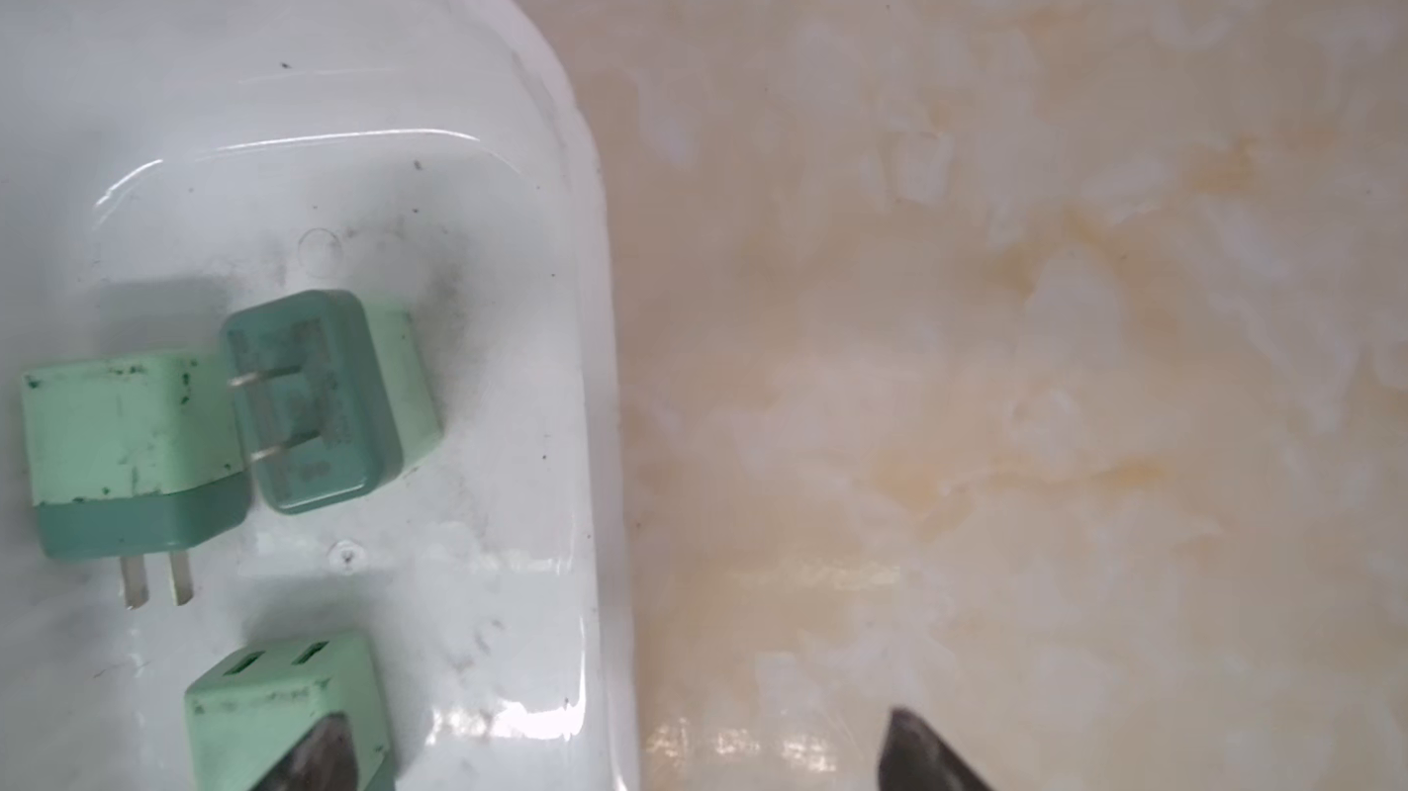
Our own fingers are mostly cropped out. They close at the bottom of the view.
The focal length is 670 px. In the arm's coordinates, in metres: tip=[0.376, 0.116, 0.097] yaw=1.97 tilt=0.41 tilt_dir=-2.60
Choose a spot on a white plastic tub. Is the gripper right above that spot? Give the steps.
White plastic tub: pixel (60, 146)
Where the gripper would land: (635, 689)
Error right in the picture: about -0.151 m
Error up in the picture: about 0.105 m
Picture right, in the arm's axes = (cos(yaw), sin(yaw)) = (cos(1.97), sin(1.97)) = (-0.389, 0.921)
Picture up, in the arm's axes = (-sin(yaw), cos(yaw)) = (-0.921, -0.389)
Move = error right * picture right + error up * picture up = -0.151 * (-0.389, 0.921) + 0.105 * (-0.921, -0.389) = (-0.038, -0.180) m
Target = tip + move = (0.376, 0.116) + (-0.038, -0.180) = (0.338, -0.064) m
Length of the move = sqrt((-0.038)^2 + (-0.180)^2) = 0.184 m
Lined up (within 0.02 m)? 0.184 >= 0.02, so no
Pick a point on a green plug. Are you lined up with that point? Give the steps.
Green plug: pixel (140, 484)
Where the gripper would land: (635, 689)
Error right in the picture: about -0.120 m
Error up in the picture: about 0.027 m
Picture right, in the arm's axes = (cos(yaw), sin(yaw)) = (cos(1.97), sin(1.97)) = (-0.389, 0.921)
Picture up, in the arm's axes = (-sin(yaw), cos(yaw)) = (-0.921, -0.389)
Move = error right * picture right + error up * picture up = -0.120 * (-0.389, 0.921) + 0.027 * (-0.921, -0.389) = (0.022, -0.121) m
Target = tip + move = (0.376, 0.116) + (0.022, -0.121) = (0.398, -0.005) m
Length of the move = sqrt(0.022^2 + (-0.121)^2) = 0.123 m
Lined up (within 0.02 m)? 0.123 >= 0.02, so no
